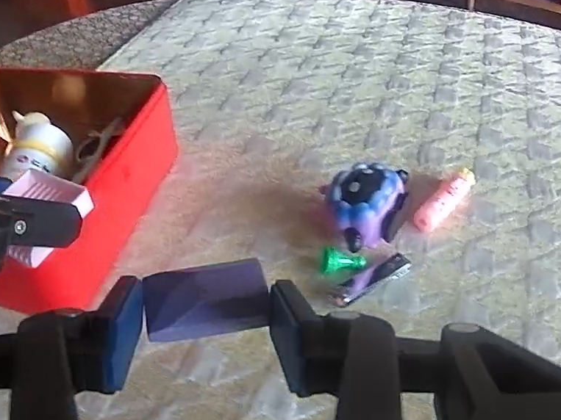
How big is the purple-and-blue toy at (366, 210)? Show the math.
Physical size ≈ 5.0 cm
Opposite edges: (366, 163), (366, 247)
Size in the image = 247 - 163 = 84 px
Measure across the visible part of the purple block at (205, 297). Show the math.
Physical size ≈ 1.9 cm
Opposite edges: (201, 267), (211, 335)
Size in the image = √((211 - 201)² + (335 - 267)²) = 69 px
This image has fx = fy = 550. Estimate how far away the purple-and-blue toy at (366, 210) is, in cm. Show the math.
Distance = focal length · physical size / size in the image = 550 · 5.0 / 84 = 32.7 cm
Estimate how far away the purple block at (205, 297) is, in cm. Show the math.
Distance = focal length · physical size / size in the image = 550 · 1.9 / 69 = 15.1 cm
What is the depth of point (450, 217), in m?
0.339
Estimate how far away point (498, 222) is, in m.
0.327
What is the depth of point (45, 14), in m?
2.088
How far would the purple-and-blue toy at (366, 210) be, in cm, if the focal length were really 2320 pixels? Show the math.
Distance = focal length · physical size / size in the image = 2320 · 5.0 / 84 = 138.1 cm
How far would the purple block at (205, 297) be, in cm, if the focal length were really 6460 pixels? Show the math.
Distance = focal length · physical size / size in the image = 6460 · 1.9 / 69 = 177.9 cm
